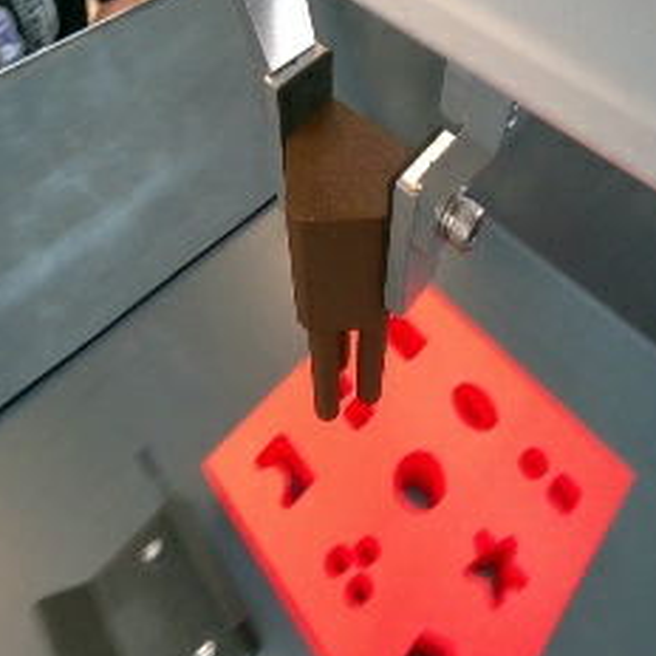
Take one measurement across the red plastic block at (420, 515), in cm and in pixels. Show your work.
Physical span ~ 23.3 cm
Edge pixels: (304, 632), (544, 392)
Span in the image = sqrt((544 - 304)**2 + (632 - 392)**2) = 339 px
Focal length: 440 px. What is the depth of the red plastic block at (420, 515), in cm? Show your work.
Distance from the camera = focal length * physical span / span in the image = 440 * 23.3 / 339 = 30.2 cm
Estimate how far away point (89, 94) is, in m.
0.459
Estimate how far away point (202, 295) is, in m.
0.485
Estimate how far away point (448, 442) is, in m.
0.343
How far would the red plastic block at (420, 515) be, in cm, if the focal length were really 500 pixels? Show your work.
Distance from the camera = focal length * physical span / span in the image = 500 * 23.3 / 339 = 34.4 cm
